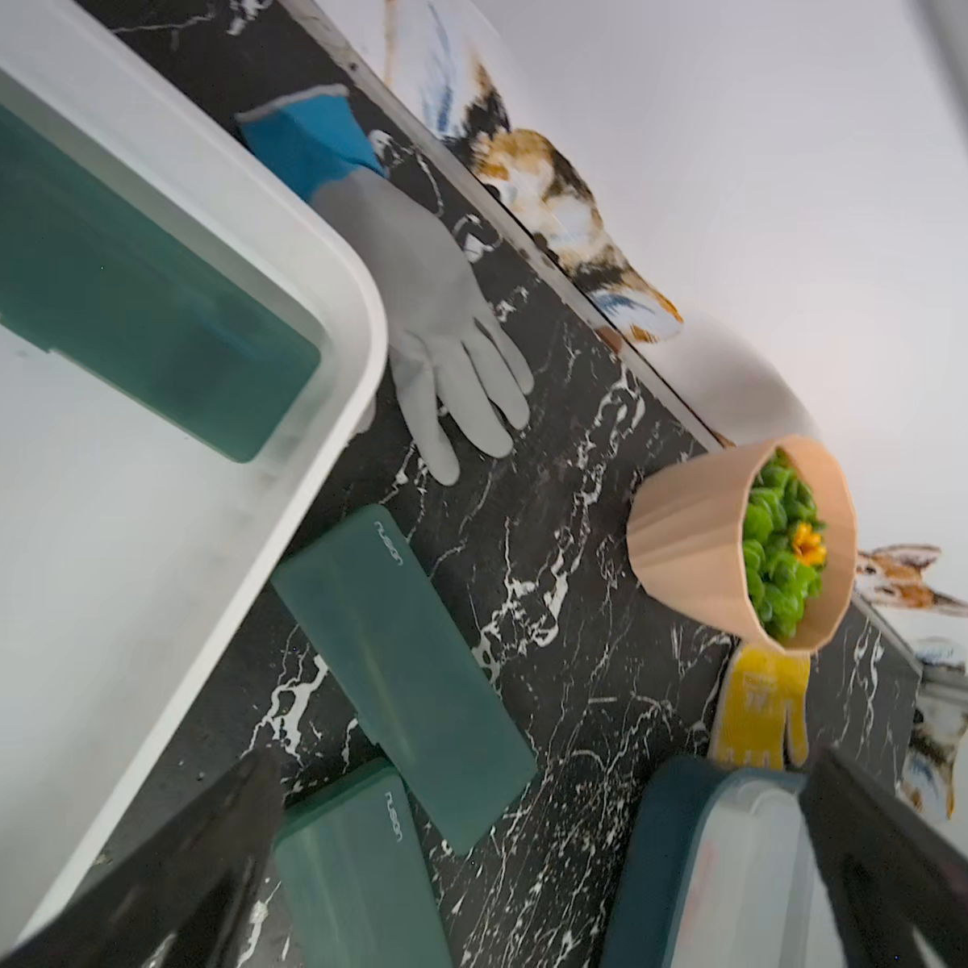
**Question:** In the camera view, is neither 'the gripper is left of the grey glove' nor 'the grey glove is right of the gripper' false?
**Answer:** no

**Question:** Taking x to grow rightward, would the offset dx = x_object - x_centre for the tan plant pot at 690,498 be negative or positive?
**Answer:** positive

